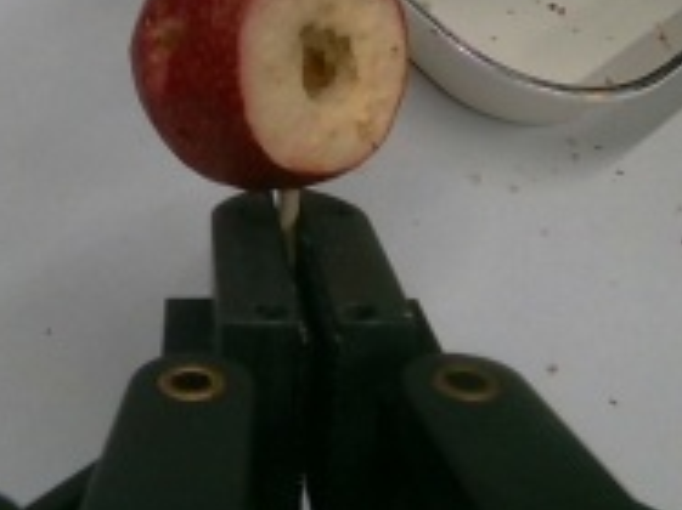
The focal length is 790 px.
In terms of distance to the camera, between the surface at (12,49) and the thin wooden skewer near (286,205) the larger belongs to the surface at (12,49).
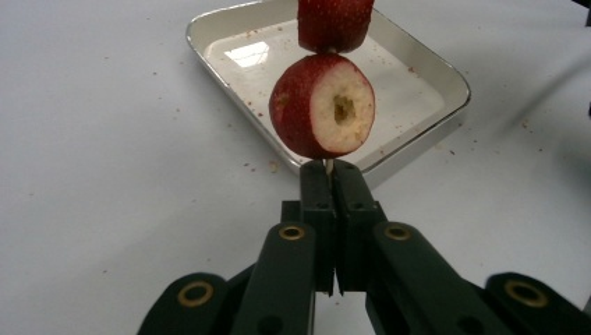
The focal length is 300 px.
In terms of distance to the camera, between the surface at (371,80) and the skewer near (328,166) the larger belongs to the surface at (371,80).
